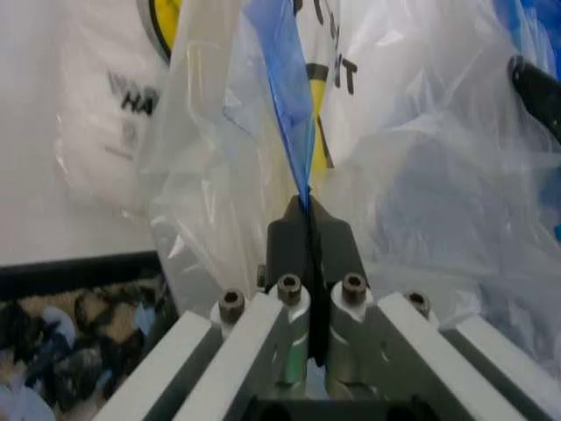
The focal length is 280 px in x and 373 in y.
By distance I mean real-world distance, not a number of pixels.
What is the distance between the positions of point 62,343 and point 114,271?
109 millimetres

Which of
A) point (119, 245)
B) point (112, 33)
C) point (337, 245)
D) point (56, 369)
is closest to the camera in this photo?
point (337, 245)

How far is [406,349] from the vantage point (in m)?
0.065

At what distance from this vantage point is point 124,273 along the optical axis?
1.611 feet

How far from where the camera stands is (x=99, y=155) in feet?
0.986

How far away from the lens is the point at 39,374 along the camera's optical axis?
0.361 metres

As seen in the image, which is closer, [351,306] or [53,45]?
[351,306]

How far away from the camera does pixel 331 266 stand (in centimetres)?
9.4

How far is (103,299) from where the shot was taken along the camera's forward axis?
0.467 metres

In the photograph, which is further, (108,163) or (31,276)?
(31,276)

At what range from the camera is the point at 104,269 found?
0.469 m

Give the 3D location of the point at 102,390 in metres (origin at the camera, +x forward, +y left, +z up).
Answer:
(0.386, 0.238, -0.184)

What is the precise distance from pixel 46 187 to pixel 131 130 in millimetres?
168

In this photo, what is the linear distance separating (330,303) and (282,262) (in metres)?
0.020

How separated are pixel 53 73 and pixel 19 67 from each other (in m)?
0.027

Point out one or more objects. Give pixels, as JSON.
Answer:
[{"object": "bag", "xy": [421, 202]}]

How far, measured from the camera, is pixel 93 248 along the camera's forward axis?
0.447 meters

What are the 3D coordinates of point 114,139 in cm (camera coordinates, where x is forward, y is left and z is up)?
(29.6, 17.0, 5.6)
